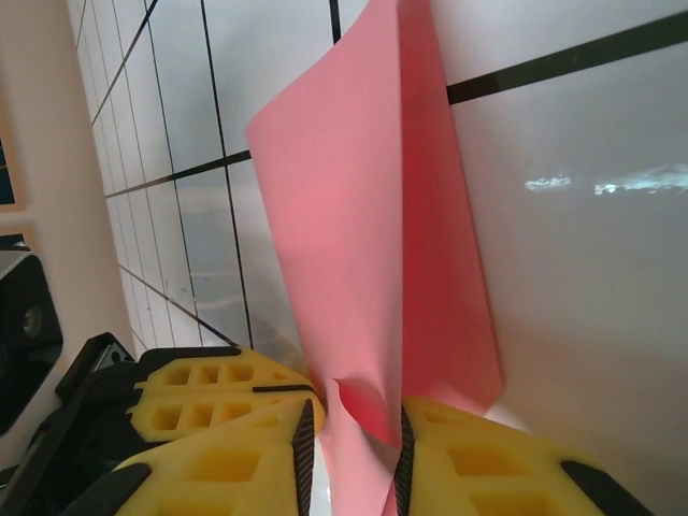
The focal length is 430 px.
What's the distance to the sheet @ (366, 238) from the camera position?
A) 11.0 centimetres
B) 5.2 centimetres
A
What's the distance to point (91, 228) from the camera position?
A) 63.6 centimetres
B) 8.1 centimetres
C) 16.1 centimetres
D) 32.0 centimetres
A
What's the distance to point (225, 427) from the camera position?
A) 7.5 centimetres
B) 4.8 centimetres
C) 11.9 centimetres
A
